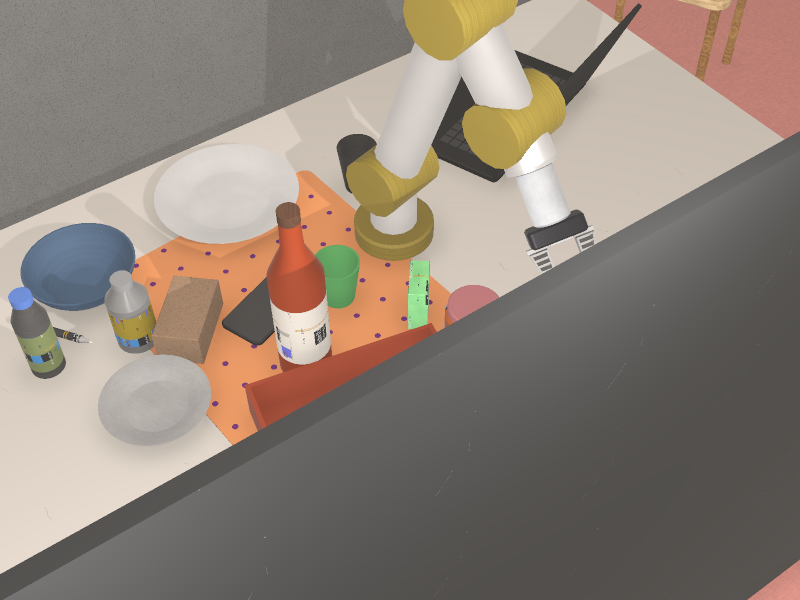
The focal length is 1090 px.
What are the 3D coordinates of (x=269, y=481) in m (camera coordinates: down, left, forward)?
(0.146, 0.105, 0.879)

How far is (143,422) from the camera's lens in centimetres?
150.0

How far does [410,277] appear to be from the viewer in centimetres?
157.1

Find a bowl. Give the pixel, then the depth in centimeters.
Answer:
(76, 265), 169.3 centimeters

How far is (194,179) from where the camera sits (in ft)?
5.96

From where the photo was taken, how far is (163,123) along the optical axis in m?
1.94

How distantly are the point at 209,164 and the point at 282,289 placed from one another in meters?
0.51

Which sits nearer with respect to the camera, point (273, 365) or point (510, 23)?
point (273, 365)

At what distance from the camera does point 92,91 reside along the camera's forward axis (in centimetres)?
181.1

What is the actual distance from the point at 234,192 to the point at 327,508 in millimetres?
932

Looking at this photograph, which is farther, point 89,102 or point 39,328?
point 89,102

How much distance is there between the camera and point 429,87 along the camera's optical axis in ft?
4.63

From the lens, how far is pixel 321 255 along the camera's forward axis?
1.62 metres

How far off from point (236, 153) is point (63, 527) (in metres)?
0.71

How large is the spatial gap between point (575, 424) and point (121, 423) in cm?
65.3

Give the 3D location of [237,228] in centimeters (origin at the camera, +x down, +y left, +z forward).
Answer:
(-11.4, 25.9, 174.2)

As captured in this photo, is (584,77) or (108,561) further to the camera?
(584,77)

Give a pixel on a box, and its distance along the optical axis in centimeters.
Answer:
[188,318], 155.5 centimeters

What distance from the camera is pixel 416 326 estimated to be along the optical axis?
1603 millimetres
